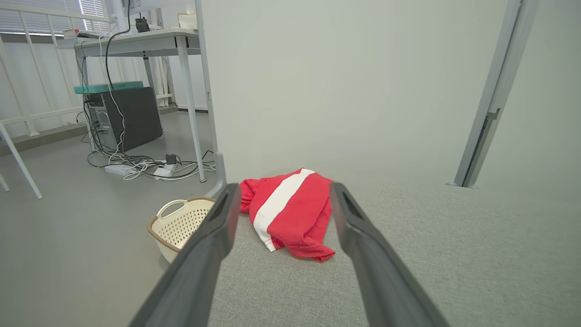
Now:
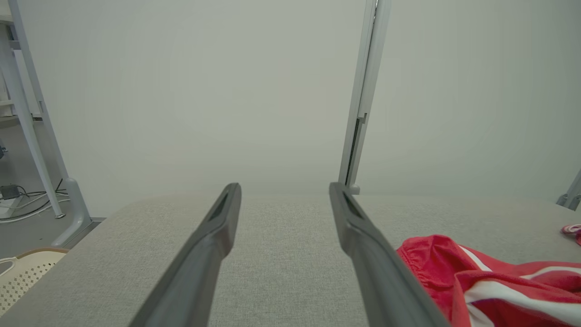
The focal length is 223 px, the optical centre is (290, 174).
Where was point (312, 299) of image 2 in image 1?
[447, 253]
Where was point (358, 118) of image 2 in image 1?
[489, 113]
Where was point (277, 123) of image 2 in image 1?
[395, 115]
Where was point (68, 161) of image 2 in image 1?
[219, 139]
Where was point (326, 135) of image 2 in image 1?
[446, 130]
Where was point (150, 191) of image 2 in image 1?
[273, 168]
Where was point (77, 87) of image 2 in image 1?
[235, 82]
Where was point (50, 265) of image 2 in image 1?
[204, 211]
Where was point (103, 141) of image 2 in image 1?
[246, 124]
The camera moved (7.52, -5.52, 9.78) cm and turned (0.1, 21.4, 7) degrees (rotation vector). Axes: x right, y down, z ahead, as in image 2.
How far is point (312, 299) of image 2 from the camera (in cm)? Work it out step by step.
Match in image 1: (447, 253)
Lens distortion: small
With the camera's turn undone = (447, 253) rotated by (-0.1, -21.4, -7) degrees = (351, 229)
Shift in y = 229 − 299 = -70 px
Pixels from centre = 229 − 174 = 55 px
Depth = (focal length × move down − pixels from centre × move ahead) / shift = (223 × (-5.52) − 55 × 9.78) / (-70) = (-1230.96 − 537.9) / (-70) = -1768.86 / (-70) = 25.3 cm
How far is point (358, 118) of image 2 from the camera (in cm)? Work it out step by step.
Match in image 1: (489, 113)
Lens distortion: too large to triangulate
Depth by eye ≈ 74.4 cm
